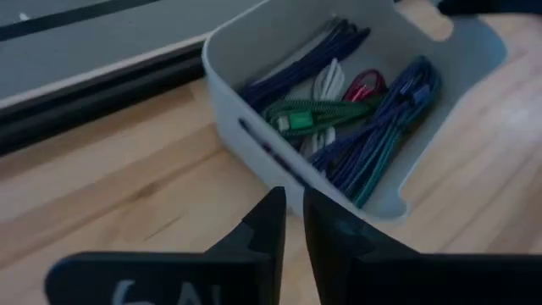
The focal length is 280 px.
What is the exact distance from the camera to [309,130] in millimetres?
207

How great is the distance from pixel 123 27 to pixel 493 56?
28.6 centimetres

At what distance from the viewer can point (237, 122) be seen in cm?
17.0

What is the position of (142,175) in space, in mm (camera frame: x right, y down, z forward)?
(-91, 14, 190)

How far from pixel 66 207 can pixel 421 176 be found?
0.892ft

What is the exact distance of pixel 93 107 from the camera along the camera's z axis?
19.0 cm

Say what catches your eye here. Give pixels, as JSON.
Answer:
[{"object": "cables", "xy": [340, 119]}]

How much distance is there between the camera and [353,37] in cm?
25.6

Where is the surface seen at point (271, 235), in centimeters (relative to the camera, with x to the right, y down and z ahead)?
(0.0, 1.9, 6.8)

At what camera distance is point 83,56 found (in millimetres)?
204

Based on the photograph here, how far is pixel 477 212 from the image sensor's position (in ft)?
0.788

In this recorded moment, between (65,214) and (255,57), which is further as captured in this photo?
(255,57)

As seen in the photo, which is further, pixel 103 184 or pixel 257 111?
pixel 257 111

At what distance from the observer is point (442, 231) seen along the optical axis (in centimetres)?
22.5

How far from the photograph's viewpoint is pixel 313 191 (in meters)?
0.100

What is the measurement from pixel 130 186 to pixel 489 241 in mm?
291

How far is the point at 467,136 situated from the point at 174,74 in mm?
279

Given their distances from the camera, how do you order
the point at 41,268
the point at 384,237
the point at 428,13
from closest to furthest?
1. the point at 384,237
2. the point at 41,268
3. the point at 428,13
